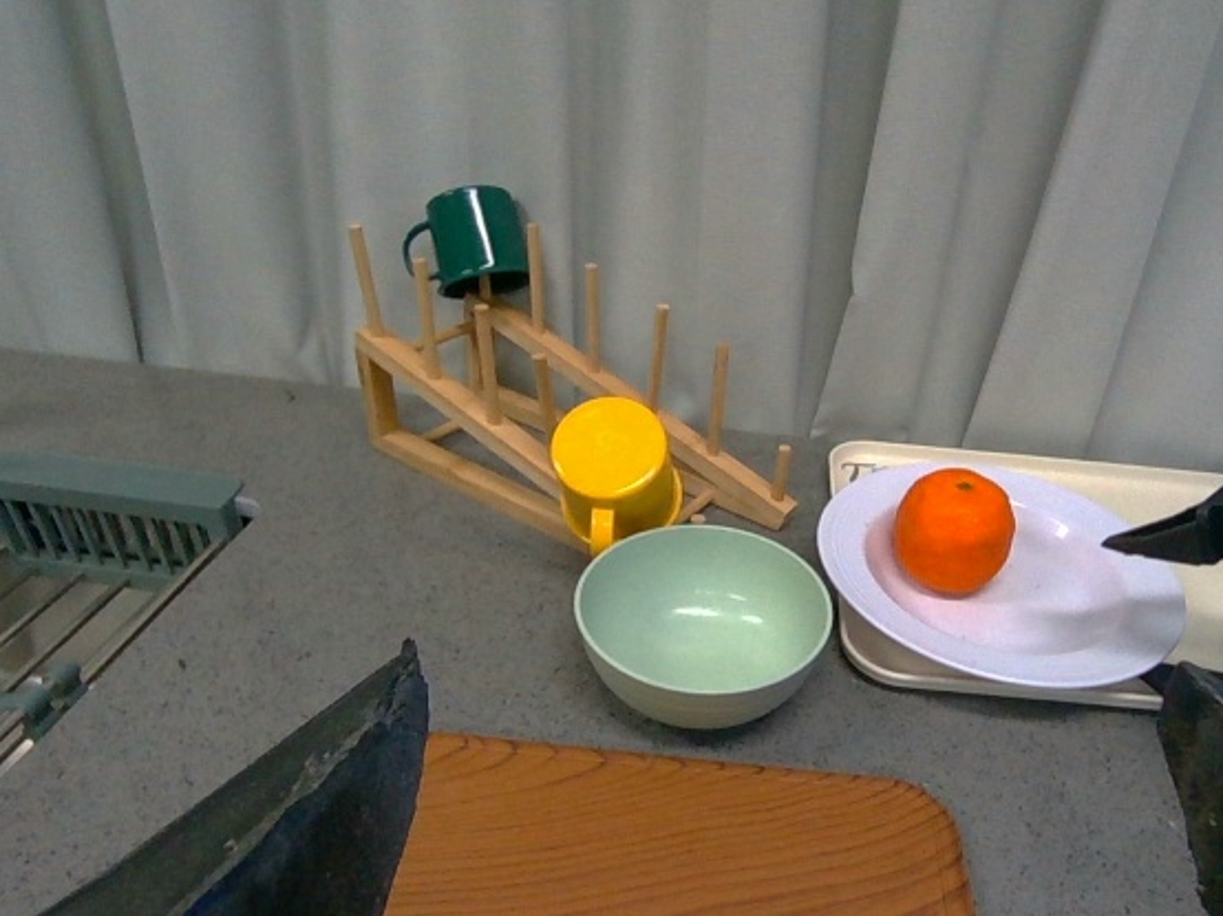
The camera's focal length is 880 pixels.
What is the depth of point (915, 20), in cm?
56.2
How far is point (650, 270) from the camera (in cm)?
69.5
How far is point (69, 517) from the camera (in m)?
0.638
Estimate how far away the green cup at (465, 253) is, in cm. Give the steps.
Physical span ≈ 8.0 cm
Opposite edges: (461, 188), (468, 294)
Apparent span = sqrt((468 - 461)^2 + (294 - 188)^2) = 106 px
Distance from the camera = focal length * physical span / apparent span = 880 * 8.0 / 106 = 66.4 cm
